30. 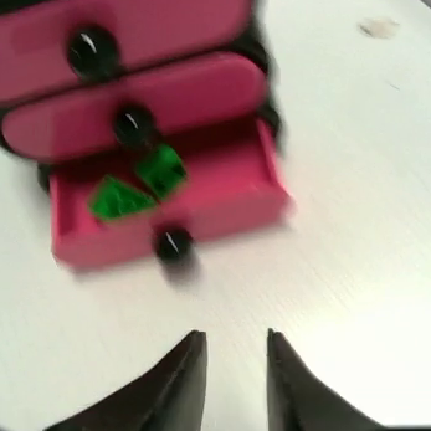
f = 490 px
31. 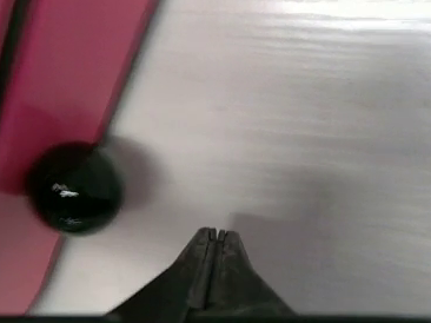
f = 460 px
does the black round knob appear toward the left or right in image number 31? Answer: left
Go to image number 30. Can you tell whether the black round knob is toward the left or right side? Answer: left
